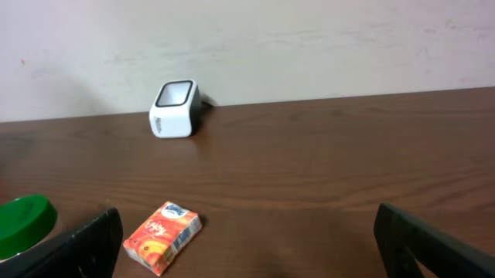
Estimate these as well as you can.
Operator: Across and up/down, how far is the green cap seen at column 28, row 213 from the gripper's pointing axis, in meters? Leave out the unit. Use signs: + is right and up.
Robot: (-0.225, -0.107)
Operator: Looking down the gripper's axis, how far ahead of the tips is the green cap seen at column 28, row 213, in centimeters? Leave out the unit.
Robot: 12.8
